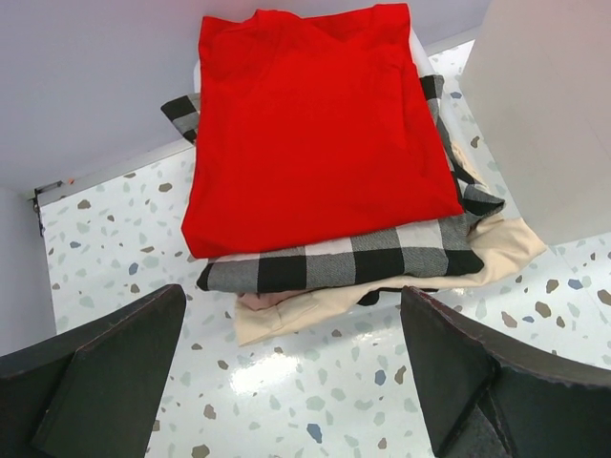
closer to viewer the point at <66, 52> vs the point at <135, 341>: the point at <135, 341>
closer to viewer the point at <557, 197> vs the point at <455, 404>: the point at <455, 404>
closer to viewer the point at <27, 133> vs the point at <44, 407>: the point at <44, 407>
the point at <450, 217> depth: 12.5 inches
